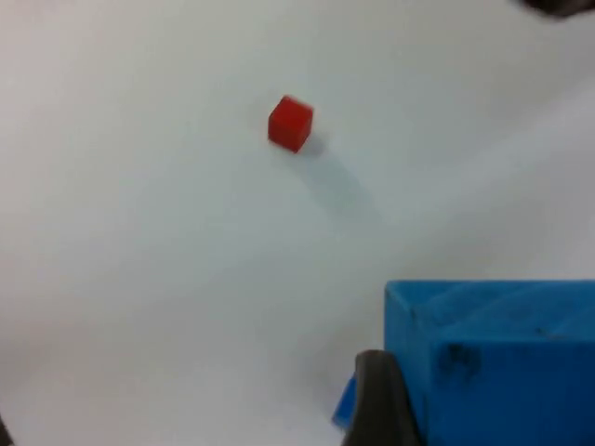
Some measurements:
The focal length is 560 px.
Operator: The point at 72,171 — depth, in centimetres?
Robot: 46.5 cm.
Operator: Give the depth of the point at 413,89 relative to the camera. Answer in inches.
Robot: 20.7 in.
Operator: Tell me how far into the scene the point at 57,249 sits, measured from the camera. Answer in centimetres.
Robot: The depth is 43.7 cm.
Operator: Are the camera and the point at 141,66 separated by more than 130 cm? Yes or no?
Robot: No
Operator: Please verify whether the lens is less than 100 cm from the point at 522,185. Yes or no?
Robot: Yes
